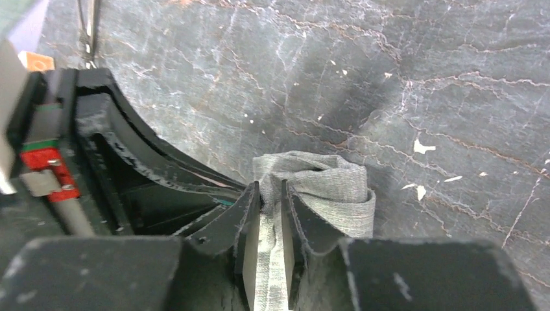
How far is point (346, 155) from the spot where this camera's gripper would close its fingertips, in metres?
0.058

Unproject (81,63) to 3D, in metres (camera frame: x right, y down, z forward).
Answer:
(-0.243, -0.118, 0.351)

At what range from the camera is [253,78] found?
21.4 centimetres

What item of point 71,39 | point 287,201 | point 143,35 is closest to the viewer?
point 287,201

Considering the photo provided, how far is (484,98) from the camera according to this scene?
14.0 centimetres

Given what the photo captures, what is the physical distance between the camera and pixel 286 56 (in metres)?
0.199

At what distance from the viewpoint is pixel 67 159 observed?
8.2 centimetres

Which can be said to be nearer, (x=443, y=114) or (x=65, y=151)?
(x=65, y=151)

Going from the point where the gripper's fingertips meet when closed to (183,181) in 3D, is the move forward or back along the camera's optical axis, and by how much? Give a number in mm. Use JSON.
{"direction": "back", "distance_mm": 19}

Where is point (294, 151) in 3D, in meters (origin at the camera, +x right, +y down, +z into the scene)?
(0.014, -0.003, 0.189)

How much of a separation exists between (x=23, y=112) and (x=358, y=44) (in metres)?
0.166

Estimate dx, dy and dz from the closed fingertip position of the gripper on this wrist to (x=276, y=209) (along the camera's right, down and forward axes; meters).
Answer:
(0.003, 0.015, 0.019)

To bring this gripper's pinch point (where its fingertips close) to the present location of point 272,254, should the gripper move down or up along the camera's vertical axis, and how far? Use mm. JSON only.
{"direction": "down", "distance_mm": 47}

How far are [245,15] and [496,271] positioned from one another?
8.95 inches

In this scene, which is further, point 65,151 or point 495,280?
point 65,151

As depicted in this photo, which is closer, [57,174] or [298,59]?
[57,174]

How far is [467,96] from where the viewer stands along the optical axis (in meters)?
0.144

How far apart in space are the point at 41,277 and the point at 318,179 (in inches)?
5.14

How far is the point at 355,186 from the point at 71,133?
12.6 cm

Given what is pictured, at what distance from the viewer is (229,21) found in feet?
0.739

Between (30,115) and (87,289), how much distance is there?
9.1cm

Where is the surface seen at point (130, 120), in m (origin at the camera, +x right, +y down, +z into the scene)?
(-0.062, -0.016, 0.122)

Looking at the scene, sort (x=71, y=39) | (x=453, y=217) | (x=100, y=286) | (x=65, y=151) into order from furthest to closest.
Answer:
(x=71, y=39)
(x=453, y=217)
(x=65, y=151)
(x=100, y=286)

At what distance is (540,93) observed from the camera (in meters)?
0.130

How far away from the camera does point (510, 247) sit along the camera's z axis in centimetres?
13.6

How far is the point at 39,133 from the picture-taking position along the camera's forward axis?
8.3cm

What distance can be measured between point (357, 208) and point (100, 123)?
12.4 centimetres
